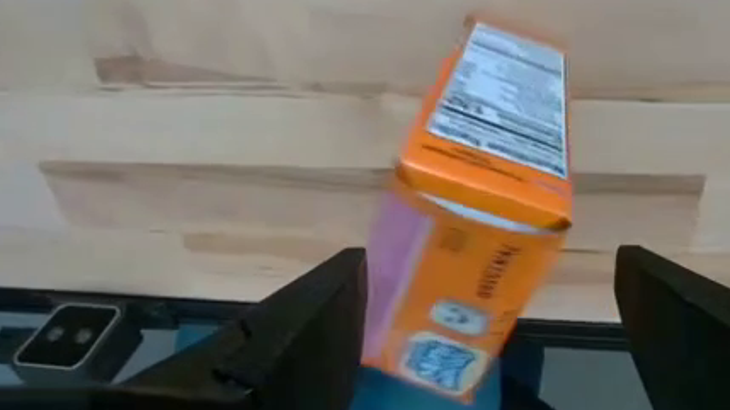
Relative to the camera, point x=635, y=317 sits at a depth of ninety-one millimetres.
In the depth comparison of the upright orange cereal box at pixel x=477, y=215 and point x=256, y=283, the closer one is the upright orange cereal box at pixel x=477, y=215.
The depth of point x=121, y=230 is three hundred thirty-nine millimetres.
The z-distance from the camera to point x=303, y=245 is three hundred thirteen millimetres.
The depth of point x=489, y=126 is one hundred thirty-seven millimetres.
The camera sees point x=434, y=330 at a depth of one hundred forty-six millimetres.
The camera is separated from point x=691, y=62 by two hundred three millimetres.
